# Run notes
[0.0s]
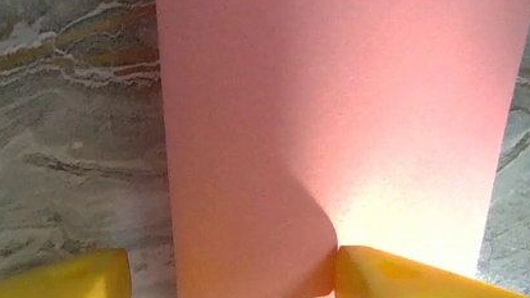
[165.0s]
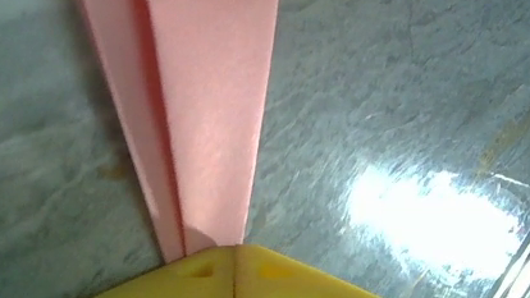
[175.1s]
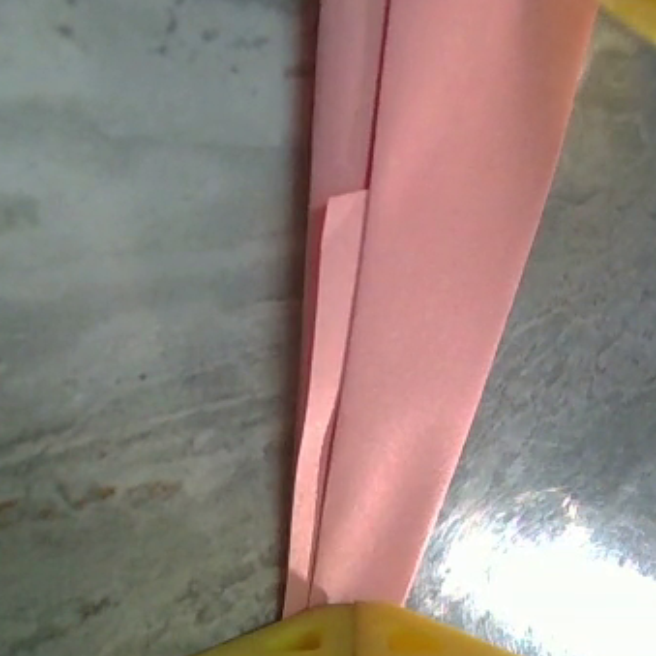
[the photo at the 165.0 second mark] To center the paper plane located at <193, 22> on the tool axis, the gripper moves 0.6 centimeters to the left and 4.8 centimeters up.
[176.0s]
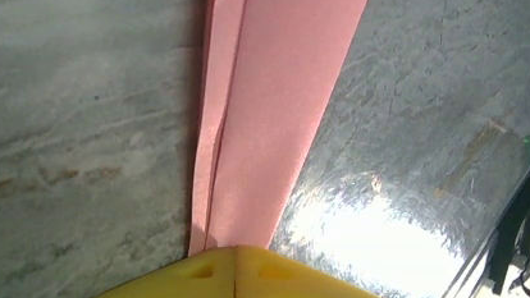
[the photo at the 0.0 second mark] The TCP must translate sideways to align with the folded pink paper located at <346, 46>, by 1.9 centimeters to the right.
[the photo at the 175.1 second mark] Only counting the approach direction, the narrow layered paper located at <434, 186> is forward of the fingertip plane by 1.4 centimeters.
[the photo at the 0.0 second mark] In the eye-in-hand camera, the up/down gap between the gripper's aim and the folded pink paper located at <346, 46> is 4.1 centimeters up.
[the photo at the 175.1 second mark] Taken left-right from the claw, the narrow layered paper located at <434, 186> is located 0.9 centimeters to the right.
